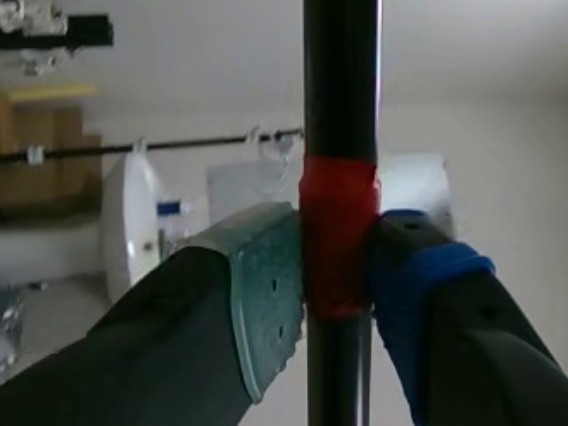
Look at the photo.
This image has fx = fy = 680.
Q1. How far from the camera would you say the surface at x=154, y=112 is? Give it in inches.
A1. approximately 105.1 in

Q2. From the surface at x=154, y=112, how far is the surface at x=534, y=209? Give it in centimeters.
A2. approximately 152.8 cm

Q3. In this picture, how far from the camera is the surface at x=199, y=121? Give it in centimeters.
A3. approximately 273.7 cm

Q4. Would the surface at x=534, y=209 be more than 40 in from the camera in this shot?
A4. yes

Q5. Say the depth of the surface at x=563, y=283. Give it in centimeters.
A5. approximately 252.5 cm

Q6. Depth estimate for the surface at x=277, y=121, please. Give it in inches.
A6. approximately 108.0 in

